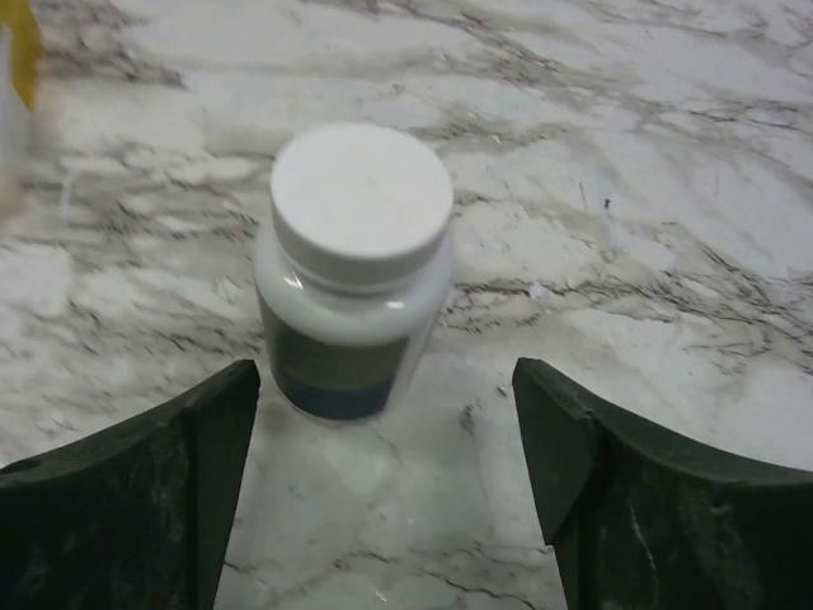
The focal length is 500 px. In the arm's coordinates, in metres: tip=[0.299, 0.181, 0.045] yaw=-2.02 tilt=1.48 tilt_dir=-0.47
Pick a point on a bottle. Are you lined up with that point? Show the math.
Bottle: pixel (356, 267)
Going straight down, the gripper lands at: (385, 368)
Offset right in the image ≈ -0.011 m
Offset up in the image ≈ -0.007 m (as if seen from straight overhead; perspective puts the point's pixel above the landing spot)
Image right, in the arm's axes = (cos(yaw), sin(yaw)) = (cos(-2.02), sin(-2.02)) = (-0.434, -0.901)
Image up, in the arm's axes = (-sin(yaw), cos(yaw)) = (0.901, -0.434)
Move = offset right × image right + offset up × image up = -0.011 × (-0.434, -0.901) + (-0.007) × (0.901, -0.434) = (-0.002, 0.013) m
Goal = tip + move = (0.299, 0.181) + (-0.002, 0.013) = (0.297, 0.194) m
Distance to move = √((-0.002)² + 0.013²) = 0.013 m
Lined up (within 0.02 m)? 0.013 < 0.02, so yes
